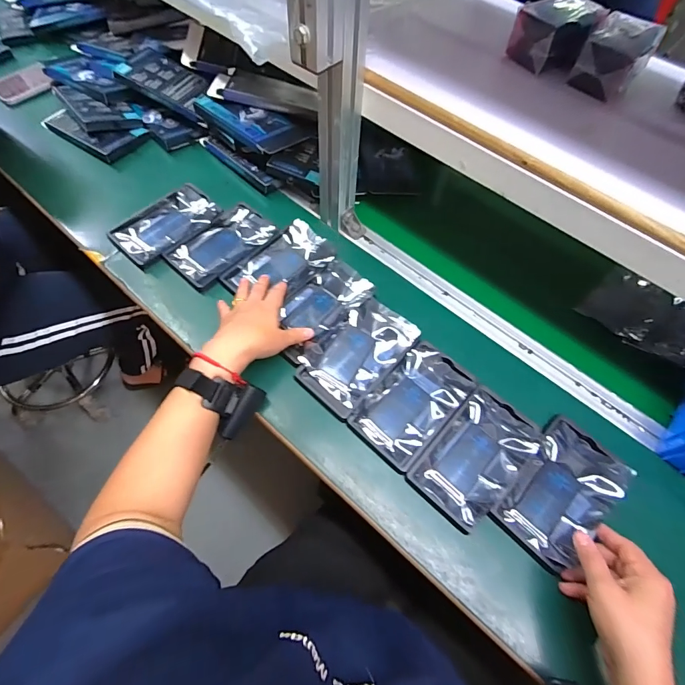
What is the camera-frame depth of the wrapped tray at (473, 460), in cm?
47.1
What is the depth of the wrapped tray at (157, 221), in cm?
62.6
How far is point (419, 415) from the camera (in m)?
0.493
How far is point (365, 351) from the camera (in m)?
0.513
